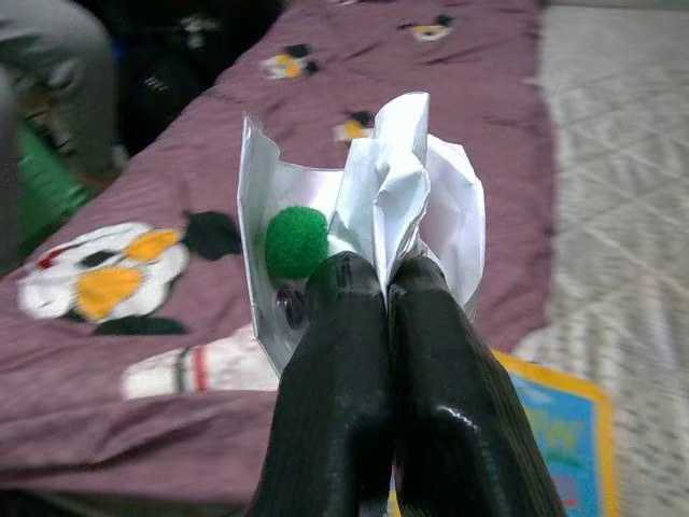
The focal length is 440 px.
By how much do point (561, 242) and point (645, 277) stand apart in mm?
98

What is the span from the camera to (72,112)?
37.63 inches

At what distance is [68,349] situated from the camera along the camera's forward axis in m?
0.42

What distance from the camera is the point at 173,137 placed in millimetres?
767

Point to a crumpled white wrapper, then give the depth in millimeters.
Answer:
[415, 183], 88 millimeters

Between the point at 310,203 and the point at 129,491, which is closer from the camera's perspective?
the point at 310,203

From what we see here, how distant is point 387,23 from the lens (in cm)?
104.3

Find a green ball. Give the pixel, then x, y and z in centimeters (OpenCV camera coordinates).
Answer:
(294, 245), at (-1.1, -0.2, 10.3)

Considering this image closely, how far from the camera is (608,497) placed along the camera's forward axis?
337mm

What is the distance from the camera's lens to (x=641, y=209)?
594 mm

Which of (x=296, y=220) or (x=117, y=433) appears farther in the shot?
(x=117, y=433)

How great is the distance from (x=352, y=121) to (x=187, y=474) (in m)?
0.59

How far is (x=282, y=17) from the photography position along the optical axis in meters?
1.11

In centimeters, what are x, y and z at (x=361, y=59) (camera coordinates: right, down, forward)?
(3.9, -40.8, 92.0)

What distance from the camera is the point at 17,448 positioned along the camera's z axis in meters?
0.35

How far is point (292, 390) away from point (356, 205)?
5.7cm

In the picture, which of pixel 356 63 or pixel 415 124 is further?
pixel 356 63

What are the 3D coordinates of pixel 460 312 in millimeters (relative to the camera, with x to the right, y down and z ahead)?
(19, 10, 72)

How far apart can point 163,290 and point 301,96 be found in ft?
1.61
